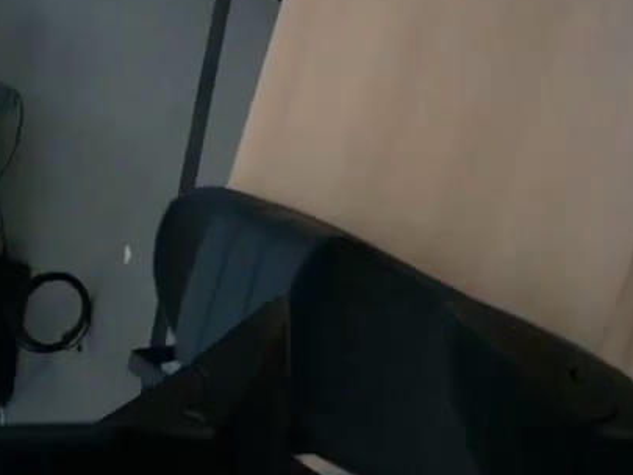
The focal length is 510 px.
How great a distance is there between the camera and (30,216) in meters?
2.140

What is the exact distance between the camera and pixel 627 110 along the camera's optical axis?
0.183 m

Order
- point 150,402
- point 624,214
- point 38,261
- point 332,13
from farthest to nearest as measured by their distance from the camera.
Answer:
point 38,261 → point 332,13 → point 624,214 → point 150,402

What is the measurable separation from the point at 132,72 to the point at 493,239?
1.968 meters

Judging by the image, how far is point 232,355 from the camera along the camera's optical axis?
7.7 centimetres

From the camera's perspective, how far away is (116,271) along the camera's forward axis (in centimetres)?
184.1

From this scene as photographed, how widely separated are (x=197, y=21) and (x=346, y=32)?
170.2 centimetres

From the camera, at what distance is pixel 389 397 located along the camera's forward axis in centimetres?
19.1

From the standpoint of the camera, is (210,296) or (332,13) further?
(332,13)

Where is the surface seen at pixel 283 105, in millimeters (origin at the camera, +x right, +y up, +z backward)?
(-17, 70, -267)

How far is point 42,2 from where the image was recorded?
2.251 m

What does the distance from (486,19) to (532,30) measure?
0.065 feet

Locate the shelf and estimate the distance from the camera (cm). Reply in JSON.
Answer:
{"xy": [488, 94], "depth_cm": 21.0}

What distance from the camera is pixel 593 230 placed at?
185 millimetres

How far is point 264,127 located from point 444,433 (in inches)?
6.88

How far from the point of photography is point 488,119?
208 millimetres

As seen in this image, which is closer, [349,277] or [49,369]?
[349,277]

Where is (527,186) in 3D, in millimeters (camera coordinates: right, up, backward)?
(83, 20, -198)
